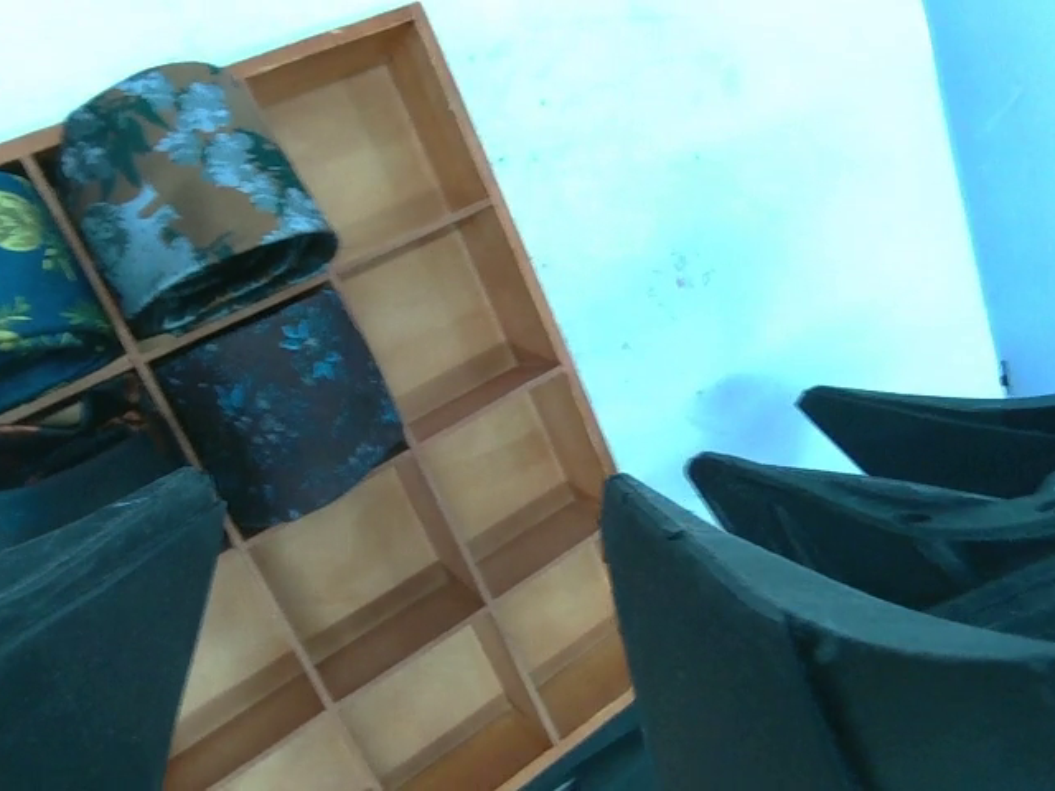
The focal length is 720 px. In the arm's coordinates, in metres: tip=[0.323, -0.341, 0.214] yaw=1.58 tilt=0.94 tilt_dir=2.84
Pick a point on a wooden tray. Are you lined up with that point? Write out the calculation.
Wooden tray: pixel (406, 630)
Going straight down, the gripper lands at: (301, 449)
Offset right in the picture ≈ 0.066 m
Offset up in the picture ≈ -0.093 m
Picture right, in the arm's axes = (cos(yaw), sin(yaw)) = (cos(1.58), sin(1.58)) = (-0.009, 1.000)
Picture up, in the arm's axes = (-sin(yaw), cos(yaw)) = (-1.000, -0.009)
Move = offset right · picture right + offset up · picture up = 0.066 · (-0.009, 1.000) + (-0.093) · (-1.000, -0.009) = (0.092, 0.067) m
New position = tip + move = (0.323, -0.341) + (0.092, 0.067) = (0.415, -0.274) m
Length of the move = √(0.092² + 0.067²) = 0.114 m
Lined up (within 0.02 m)? 0.114 ≥ 0.02, so no
